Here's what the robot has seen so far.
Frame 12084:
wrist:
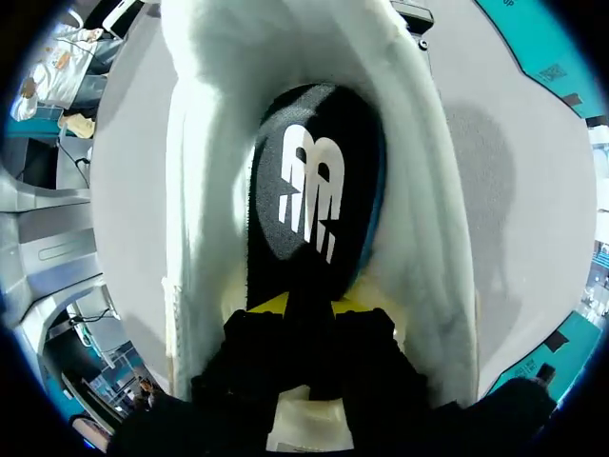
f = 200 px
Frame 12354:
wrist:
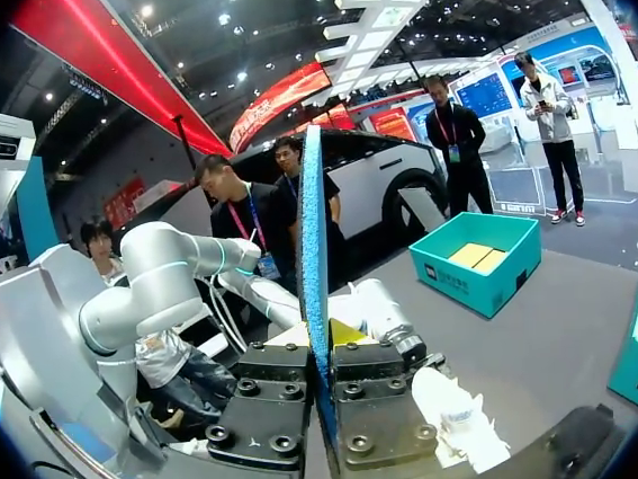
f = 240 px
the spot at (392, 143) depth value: 274.2 cm
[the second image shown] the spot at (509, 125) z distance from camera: 419.7 cm
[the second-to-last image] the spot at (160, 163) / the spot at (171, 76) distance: 9.6 cm
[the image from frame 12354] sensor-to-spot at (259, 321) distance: 265.5 cm
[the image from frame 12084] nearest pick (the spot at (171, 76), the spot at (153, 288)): the spot at (171, 76)
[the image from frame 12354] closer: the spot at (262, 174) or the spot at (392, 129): the spot at (262, 174)
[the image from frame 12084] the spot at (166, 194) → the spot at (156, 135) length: 6.2 cm
